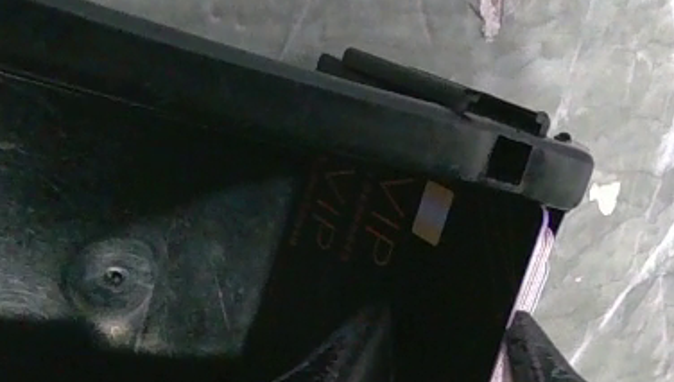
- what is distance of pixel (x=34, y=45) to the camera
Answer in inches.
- 3.7 in
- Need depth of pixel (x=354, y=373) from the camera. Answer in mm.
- 107 mm
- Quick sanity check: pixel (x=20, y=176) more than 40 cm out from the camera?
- no
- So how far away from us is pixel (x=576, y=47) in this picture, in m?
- 0.208 m
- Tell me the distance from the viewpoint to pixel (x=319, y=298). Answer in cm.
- 17.5 cm
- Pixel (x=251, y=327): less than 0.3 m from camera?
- yes
